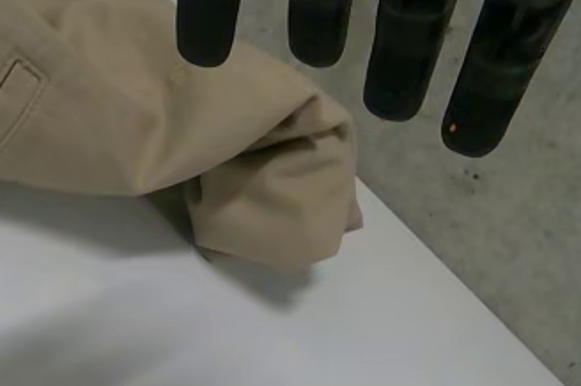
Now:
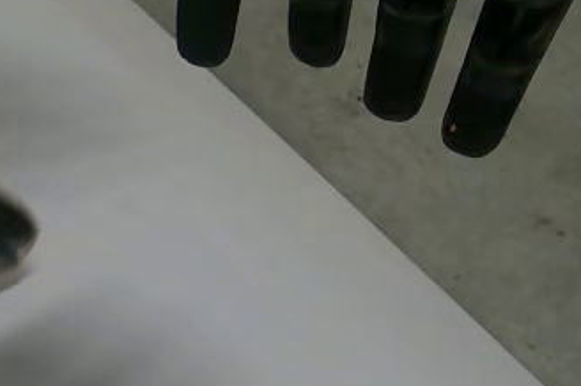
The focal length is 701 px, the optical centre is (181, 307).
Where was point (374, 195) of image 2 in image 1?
[487, 274]
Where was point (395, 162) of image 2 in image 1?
[511, 242]
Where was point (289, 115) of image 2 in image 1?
[401, 189]
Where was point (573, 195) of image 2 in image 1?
out of view
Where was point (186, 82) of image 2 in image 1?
hidden
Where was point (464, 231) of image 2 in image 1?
out of view
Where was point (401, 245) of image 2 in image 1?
[512, 326]
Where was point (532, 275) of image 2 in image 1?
out of view
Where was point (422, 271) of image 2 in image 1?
[534, 356]
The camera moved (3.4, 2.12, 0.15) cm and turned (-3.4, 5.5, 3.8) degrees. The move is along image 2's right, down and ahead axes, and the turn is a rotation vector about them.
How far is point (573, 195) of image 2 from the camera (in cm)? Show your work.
Same point in image 1: out of view, so can't triangulate
Estimated depth ≈ 61.0 cm
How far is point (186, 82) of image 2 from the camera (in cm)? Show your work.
Same point in image 1: hidden, so can't triangulate
Estimated depth ≈ 63.0 cm
